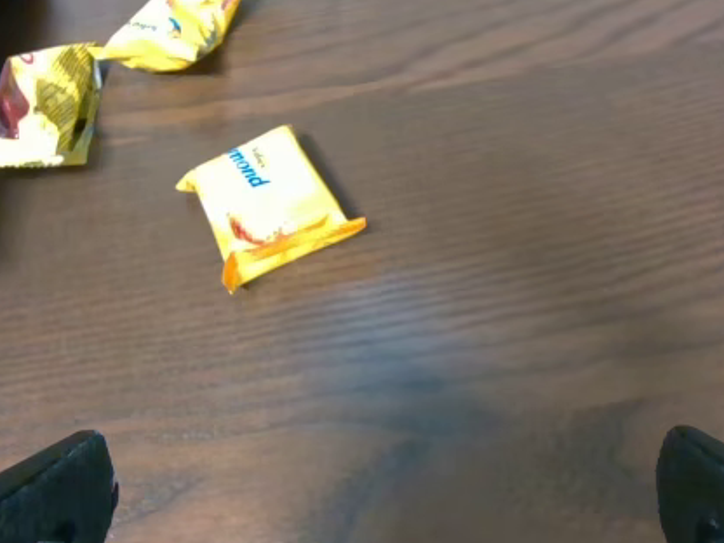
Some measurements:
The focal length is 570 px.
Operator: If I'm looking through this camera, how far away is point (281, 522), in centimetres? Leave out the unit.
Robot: 18.7
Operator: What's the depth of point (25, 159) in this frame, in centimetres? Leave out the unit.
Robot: 26.2
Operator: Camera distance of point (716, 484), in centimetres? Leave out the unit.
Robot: 7.8
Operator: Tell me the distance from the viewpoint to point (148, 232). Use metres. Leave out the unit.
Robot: 0.262
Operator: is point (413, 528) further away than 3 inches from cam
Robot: yes
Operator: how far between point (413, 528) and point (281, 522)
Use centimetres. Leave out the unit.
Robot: 4.3
